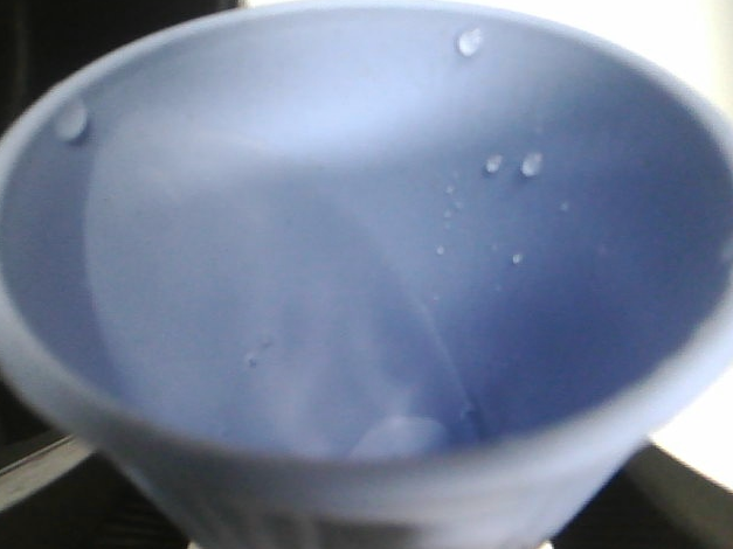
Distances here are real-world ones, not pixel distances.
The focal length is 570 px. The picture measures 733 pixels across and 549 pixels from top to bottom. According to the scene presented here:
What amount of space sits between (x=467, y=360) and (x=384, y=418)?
0.115 feet

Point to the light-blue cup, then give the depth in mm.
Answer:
(357,273), 136 mm

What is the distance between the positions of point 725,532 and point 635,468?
14 mm

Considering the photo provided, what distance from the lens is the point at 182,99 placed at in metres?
0.100

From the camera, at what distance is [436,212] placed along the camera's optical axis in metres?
0.124

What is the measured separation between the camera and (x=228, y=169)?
0.111 meters

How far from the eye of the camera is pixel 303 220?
0.124 metres

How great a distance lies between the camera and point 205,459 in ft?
0.195

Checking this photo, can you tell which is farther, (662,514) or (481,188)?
(481,188)

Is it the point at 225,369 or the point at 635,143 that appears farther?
the point at 225,369

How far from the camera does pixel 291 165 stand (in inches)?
4.58

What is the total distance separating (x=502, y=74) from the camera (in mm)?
105

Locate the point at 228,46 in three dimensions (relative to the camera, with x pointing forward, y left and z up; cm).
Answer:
(9.8, 2.4, 3.9)

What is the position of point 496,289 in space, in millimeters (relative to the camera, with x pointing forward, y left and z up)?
(129, -29, -3)

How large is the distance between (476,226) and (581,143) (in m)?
0.028

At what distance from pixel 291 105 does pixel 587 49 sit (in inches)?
2.11

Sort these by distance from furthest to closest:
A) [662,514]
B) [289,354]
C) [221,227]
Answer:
[289,354] → [221,227] → [662,514]

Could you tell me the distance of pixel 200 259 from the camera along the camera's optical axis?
0.381 feet
